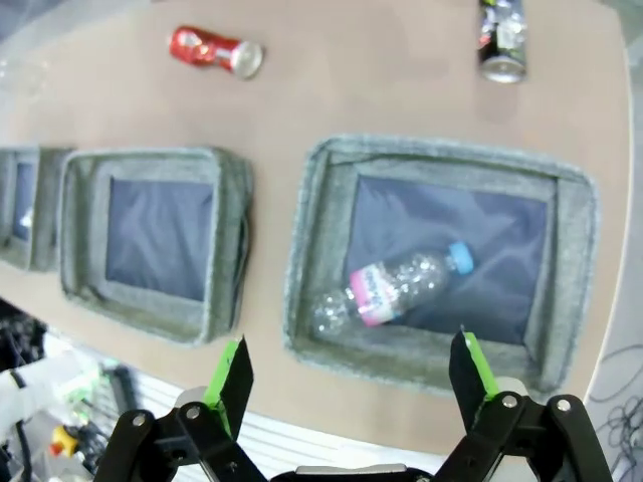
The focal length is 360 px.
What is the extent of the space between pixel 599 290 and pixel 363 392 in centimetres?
30.4

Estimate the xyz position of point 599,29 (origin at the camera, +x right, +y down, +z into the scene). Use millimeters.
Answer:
(349, -275, 300)

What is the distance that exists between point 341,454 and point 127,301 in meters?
0.436

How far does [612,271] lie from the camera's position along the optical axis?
325mm

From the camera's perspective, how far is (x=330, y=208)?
1.304 feet

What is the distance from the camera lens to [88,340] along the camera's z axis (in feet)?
1.798

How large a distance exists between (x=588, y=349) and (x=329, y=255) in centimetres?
32.9

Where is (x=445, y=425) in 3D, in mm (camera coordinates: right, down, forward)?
(151, 210, 390)

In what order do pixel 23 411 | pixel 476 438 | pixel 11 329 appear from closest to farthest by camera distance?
1. pixel 476 438
2. pixel 23 411
3. pixel 11 329

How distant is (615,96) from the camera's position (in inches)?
12.05

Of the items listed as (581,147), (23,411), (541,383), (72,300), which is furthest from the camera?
(23,411)

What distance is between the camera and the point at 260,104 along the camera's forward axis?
0.431m

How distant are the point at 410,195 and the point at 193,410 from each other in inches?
13.01

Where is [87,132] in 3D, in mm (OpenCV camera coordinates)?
(-397, -202, 524)

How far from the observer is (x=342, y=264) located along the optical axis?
1.330 feet

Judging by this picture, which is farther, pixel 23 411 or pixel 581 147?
pixel 23 411

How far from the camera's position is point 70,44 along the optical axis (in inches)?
21.39

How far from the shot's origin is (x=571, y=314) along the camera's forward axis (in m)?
0.284

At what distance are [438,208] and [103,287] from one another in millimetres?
495

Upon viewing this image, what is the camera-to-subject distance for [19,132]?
23.68 inches

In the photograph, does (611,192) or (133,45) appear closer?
(611,192)

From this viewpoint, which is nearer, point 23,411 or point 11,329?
point 23,411

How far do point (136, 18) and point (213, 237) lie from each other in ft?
1.478
